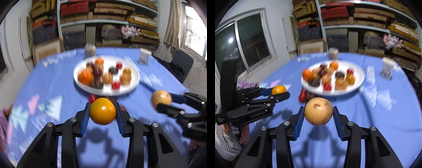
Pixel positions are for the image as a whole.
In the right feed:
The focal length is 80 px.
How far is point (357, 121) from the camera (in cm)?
17.7
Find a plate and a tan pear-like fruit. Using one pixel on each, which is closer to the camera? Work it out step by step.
Plate: at (360, 82), depth ≈ 24.5 cm
Tan pear-like fruit: at (318, 113), depth ≈ 10.2 cm
Depths: 10.2 < 24.5
Closer to the camera: tan pear-like fruit
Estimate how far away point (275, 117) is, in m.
0.23
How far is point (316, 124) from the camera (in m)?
0.10
